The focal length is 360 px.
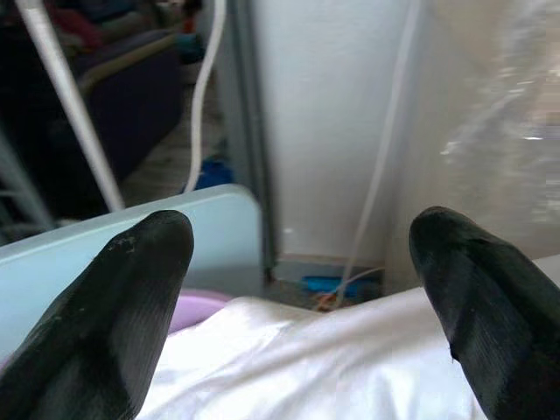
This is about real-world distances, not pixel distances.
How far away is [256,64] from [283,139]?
18.8cm

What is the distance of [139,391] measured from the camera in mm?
71

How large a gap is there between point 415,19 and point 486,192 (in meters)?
0.513

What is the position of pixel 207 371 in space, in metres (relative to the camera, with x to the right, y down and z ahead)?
(-0.063, 0.135, 0.296)

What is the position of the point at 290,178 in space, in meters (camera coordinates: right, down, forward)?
(0.020, -0.079, 0.928)

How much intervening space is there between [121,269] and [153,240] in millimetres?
13

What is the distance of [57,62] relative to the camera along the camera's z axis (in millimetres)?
921

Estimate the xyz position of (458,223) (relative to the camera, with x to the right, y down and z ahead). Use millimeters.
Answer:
(42, 3, 86)

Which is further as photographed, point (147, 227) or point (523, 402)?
point (147, 227)

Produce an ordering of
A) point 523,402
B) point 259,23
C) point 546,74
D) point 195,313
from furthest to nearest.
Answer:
point 259,23 → point 195,313 → point 546,74 → point 523,402

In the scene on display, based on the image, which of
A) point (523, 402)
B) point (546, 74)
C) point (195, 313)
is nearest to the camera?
point (523, 402)

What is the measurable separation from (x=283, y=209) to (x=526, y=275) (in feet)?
3.026

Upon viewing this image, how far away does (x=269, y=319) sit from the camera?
0.975 ft

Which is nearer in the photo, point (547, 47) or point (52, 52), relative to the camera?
point (547, 47)

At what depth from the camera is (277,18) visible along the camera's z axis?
2.315ft

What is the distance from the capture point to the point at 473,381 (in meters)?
0.075

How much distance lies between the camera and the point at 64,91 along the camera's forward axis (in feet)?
3.173

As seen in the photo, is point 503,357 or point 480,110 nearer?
point 503,357

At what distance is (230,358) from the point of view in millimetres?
292

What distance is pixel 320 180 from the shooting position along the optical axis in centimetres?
91.6

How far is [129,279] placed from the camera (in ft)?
0.216

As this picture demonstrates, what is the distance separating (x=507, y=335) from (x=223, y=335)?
272mm
